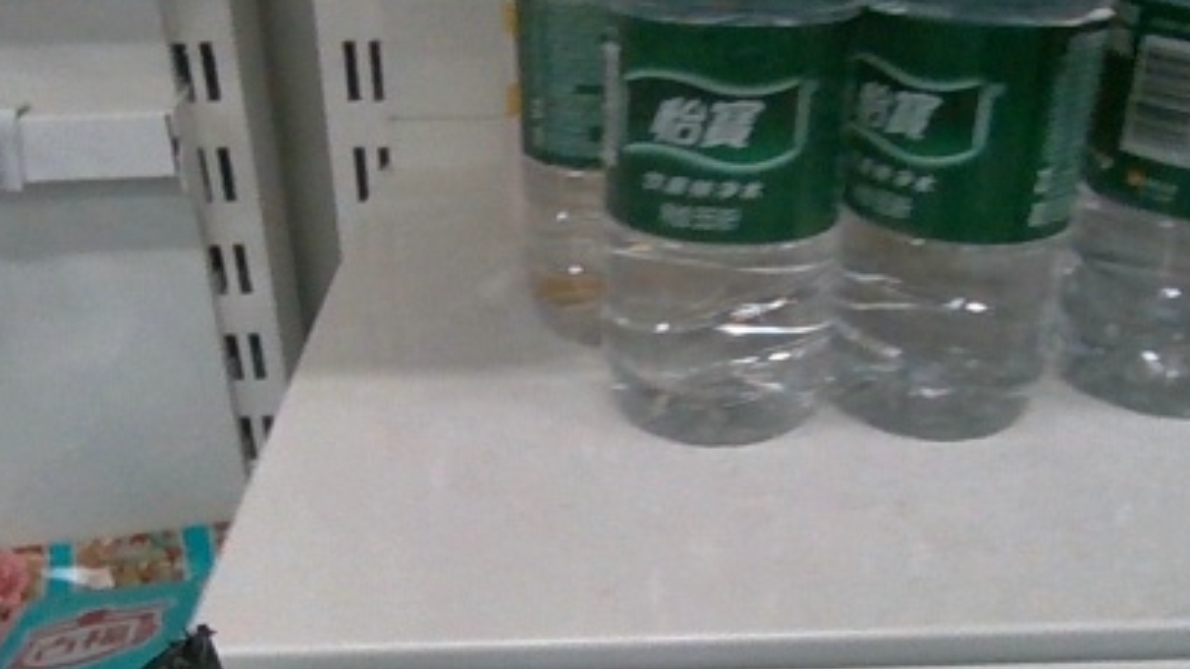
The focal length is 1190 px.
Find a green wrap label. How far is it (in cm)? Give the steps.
Position in the image: (967, 113)
Opposite edges: (970, 243), (976, 25)
Span in pixels = sqrt((976 - 970)^2 + (243 - 25)^2) = 218 px
True span: about 5.3 cm
Depth = focal length * true span / span in pixels = 1190 * 5.3 / 218 = 28.9 cm
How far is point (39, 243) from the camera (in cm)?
56.1
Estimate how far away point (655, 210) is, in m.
0.30
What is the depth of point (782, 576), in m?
0.28
